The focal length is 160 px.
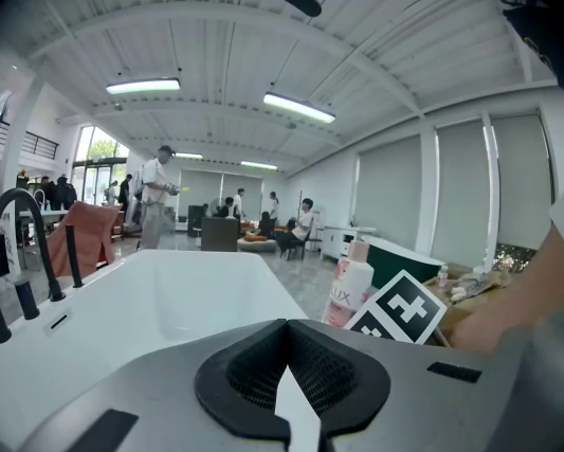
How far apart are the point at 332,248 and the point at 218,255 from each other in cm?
267.3

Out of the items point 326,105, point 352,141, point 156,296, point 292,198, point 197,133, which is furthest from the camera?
point 292,198

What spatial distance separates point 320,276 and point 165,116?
14.973ft

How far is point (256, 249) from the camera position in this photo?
11.934ft

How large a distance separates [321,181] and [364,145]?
1619 mm

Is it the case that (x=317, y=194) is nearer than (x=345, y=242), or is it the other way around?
(x=345, y=242)

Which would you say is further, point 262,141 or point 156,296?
point 262,141

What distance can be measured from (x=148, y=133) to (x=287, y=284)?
5160mm

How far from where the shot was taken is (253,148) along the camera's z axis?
4.68 meters

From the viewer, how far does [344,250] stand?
2.87 meters

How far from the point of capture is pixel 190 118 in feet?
9.77

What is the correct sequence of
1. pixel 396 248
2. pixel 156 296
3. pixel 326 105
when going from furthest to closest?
pixel 326 105
pixel 396 248
pixel 156 296

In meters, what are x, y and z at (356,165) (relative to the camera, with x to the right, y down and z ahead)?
(1.683, -1.405, 3.405)

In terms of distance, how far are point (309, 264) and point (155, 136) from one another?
5256 mm

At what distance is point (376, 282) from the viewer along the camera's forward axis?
6.445 ft

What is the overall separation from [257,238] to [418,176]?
346.7cm

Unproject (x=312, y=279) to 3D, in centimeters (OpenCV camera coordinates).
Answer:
(43.9, 76.4, 216.6)

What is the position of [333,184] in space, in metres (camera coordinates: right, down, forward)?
(1.334, -1.082, 4.010)

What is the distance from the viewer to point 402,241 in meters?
2.32

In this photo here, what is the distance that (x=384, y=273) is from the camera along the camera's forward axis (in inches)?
72.16

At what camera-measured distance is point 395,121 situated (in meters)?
2.16

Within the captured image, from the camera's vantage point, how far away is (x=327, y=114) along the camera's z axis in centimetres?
228.9

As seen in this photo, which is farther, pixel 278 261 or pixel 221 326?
pixel 278 261
